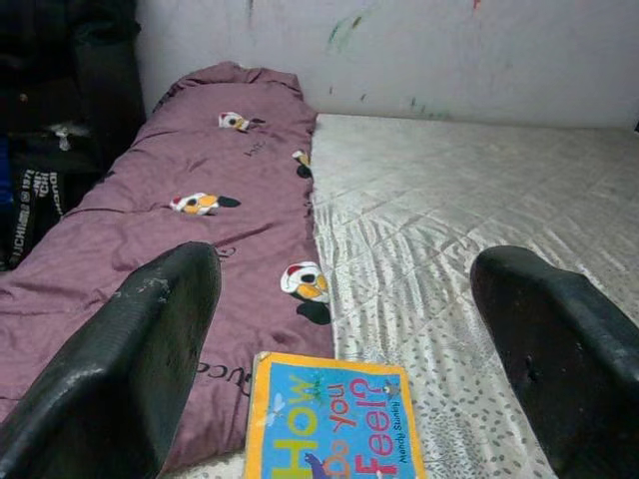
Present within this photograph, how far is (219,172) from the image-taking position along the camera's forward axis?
956 mm

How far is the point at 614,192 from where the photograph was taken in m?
1.068

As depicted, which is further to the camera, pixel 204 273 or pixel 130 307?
pixel 204 273

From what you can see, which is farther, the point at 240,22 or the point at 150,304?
the point at 240,22

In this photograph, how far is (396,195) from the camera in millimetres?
964

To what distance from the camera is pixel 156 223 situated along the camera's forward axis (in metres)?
0.758

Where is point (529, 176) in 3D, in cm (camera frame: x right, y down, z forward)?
(56.8, -17.4, 111.9)

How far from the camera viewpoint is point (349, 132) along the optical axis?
132.1 centimetres

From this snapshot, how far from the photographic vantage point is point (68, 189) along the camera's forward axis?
3.837 feet

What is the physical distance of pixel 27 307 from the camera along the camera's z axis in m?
0.562

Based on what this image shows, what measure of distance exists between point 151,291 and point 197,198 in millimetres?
811

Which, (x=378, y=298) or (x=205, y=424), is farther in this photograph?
(x=378, y=298)

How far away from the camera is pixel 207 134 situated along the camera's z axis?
3.691 ft

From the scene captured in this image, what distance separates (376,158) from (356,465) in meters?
0.881

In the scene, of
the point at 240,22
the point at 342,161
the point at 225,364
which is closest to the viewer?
the point at 225,364

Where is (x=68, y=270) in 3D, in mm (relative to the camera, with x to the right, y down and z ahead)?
(-397, 49, 628)

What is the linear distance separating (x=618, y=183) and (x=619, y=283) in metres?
0.546

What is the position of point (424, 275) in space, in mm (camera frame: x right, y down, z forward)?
(176, 64, 708)

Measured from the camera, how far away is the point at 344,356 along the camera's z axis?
553 millimetres

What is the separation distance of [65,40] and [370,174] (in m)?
0.832

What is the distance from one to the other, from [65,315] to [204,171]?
490 millimetres

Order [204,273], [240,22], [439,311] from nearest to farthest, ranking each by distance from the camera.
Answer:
[204,273] → [439,311] → [240,22]
